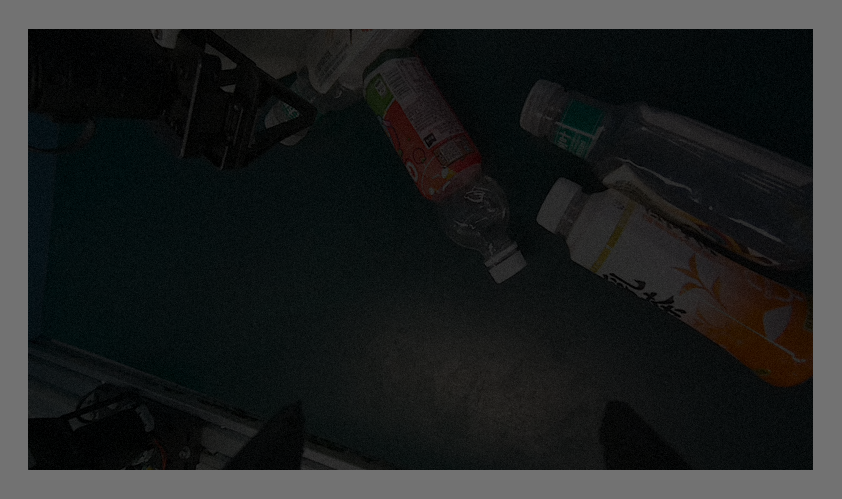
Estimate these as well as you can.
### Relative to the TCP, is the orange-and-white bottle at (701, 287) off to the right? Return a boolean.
true

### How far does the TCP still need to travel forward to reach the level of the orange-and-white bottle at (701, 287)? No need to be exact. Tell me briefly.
134 mm in the pointing direction.

